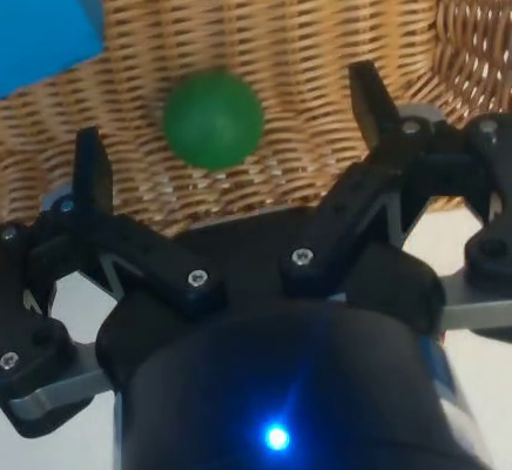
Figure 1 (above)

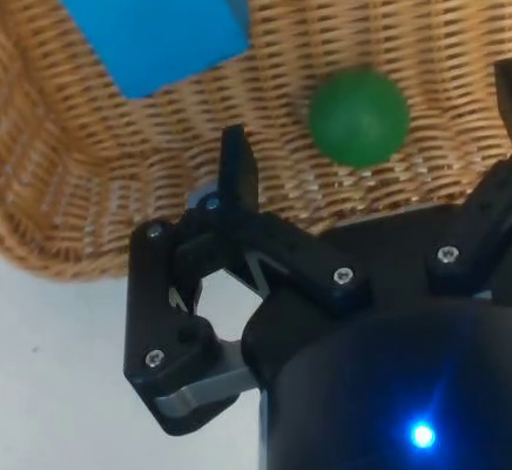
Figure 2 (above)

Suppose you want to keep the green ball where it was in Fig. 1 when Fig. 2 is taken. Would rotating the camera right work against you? No.
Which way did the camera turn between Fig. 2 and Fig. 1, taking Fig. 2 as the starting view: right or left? Right.
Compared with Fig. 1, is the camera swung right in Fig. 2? No.
